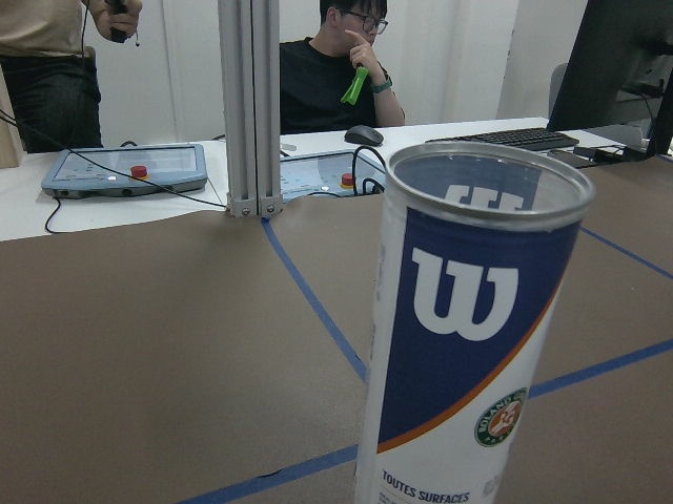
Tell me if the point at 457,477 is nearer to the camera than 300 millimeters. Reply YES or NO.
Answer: YES
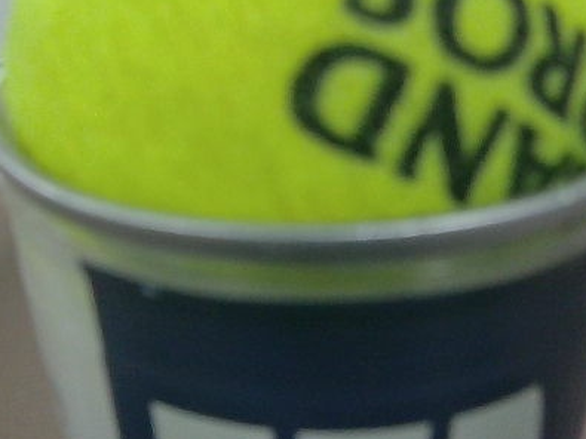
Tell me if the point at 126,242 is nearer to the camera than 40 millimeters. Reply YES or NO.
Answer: NO
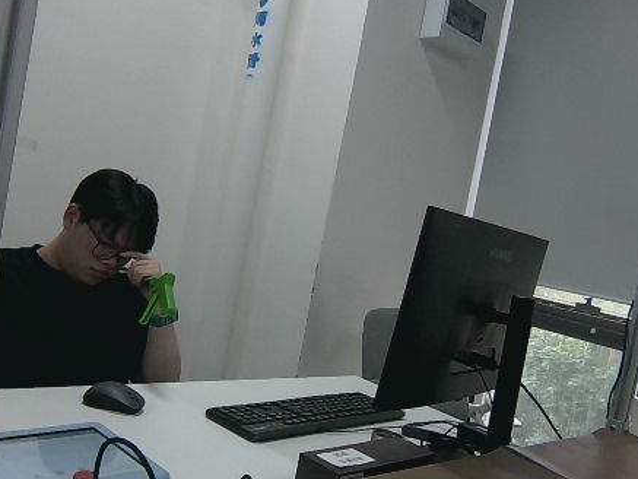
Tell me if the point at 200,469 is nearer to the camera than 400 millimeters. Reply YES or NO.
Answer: NO
